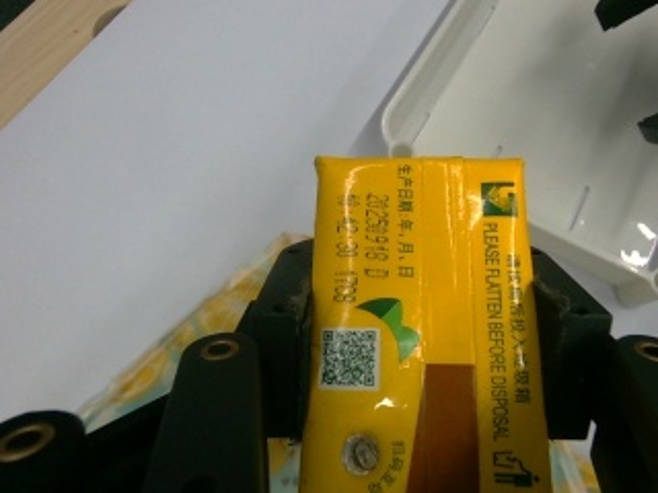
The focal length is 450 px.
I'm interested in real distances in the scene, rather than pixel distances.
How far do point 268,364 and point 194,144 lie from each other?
276 millimetres

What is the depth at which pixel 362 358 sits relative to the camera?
77mm

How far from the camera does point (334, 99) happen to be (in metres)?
0.329

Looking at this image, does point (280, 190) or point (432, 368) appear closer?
point (432, 368)

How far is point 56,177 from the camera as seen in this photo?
31.7 cm

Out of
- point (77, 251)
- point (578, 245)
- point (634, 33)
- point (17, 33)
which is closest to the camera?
point (578, 245)

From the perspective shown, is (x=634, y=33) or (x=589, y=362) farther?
(x=634, y=33)

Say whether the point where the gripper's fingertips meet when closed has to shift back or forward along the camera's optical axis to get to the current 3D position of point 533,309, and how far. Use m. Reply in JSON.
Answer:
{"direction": "back", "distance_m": 0.034}

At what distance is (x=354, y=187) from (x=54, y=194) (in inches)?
11.58

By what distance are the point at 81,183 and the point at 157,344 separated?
4.96 inches

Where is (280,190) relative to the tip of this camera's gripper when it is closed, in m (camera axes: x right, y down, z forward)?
(-0.052, -0.045, 0.192)

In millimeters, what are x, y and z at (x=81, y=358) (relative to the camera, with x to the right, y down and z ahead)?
(-145, 66, 276)

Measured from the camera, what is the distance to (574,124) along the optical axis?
0.984 ft

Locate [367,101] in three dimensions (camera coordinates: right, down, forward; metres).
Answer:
(0.028, -0.106, 0.325)

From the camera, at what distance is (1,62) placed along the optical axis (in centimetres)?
37.8

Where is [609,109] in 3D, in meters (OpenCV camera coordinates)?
(0.201, -0.098, 0.301)

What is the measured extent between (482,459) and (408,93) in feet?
0.841

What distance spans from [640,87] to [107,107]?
38.7cm

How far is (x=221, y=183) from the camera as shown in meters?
0.308

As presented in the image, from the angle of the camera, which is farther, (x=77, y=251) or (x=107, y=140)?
(x=107, y=140)

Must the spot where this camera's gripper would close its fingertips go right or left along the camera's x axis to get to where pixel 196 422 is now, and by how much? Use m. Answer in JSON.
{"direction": "left", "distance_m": 0.036}

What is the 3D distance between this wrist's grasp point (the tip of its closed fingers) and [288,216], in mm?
194

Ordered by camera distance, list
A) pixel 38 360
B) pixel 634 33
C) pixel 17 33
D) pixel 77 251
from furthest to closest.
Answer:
pixel 17 33, pixel 634 33, pixel 77 251, pixel 38 360

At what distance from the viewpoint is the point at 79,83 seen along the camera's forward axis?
1.126 ft

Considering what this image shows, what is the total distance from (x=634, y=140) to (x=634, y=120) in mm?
17

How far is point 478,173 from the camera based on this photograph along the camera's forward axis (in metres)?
0.085

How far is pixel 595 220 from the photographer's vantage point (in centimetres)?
27.5
